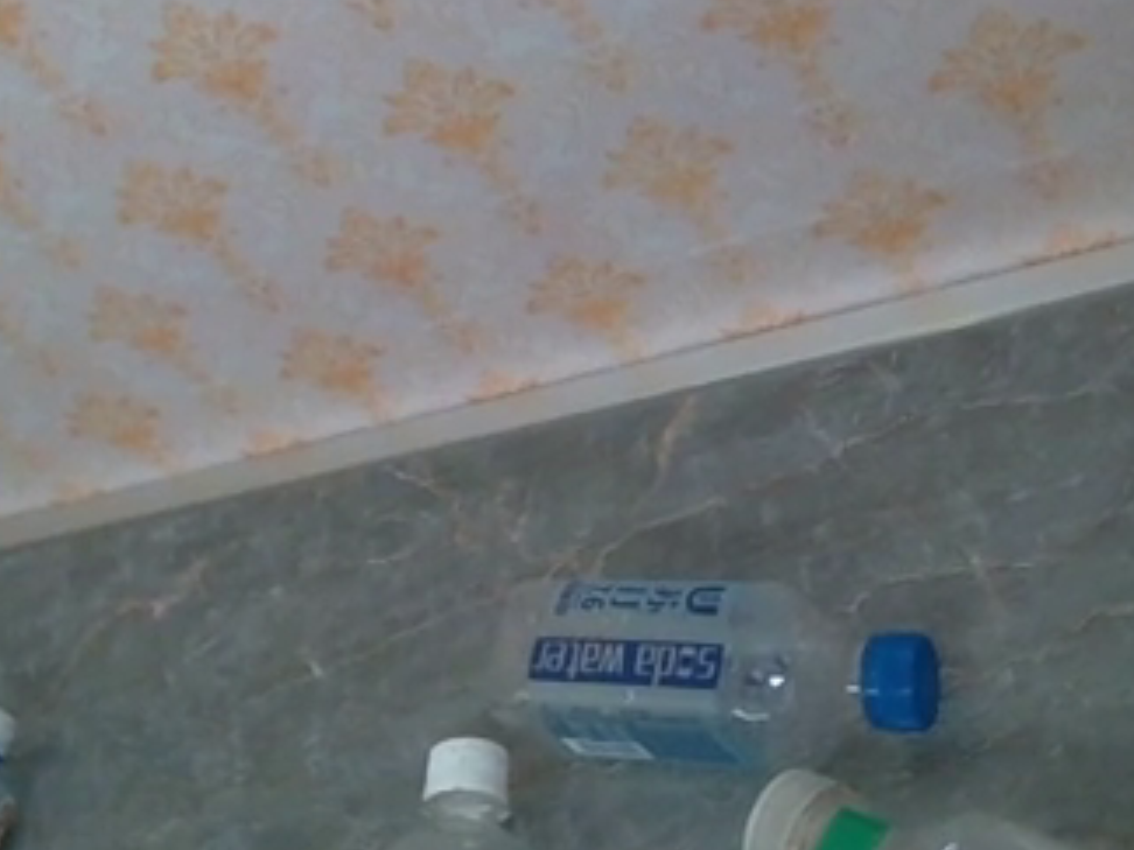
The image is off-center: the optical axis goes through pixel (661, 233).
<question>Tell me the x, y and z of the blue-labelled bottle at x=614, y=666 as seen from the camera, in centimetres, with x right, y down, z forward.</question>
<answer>(-1.7, 15.3, 48.1)</answer>
